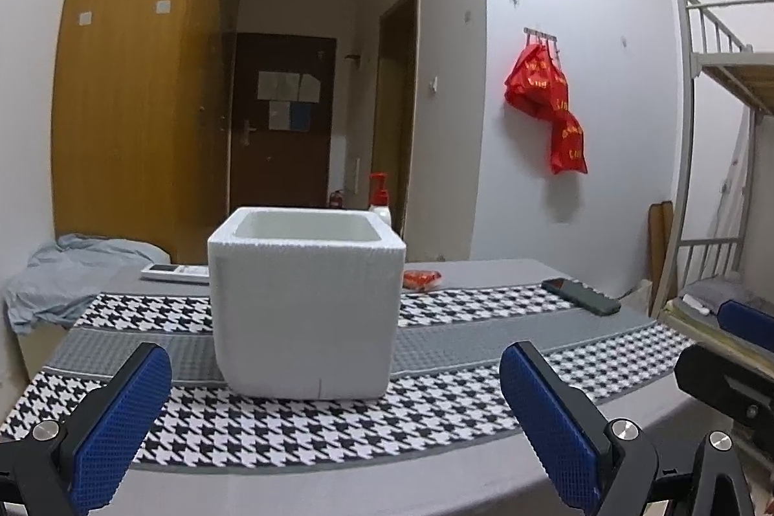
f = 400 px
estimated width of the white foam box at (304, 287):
17.0 cm
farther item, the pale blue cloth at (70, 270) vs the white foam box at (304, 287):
the pale blue cloth
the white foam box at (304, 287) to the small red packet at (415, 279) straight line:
38.6 cm
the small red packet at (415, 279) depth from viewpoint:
68.9 cm
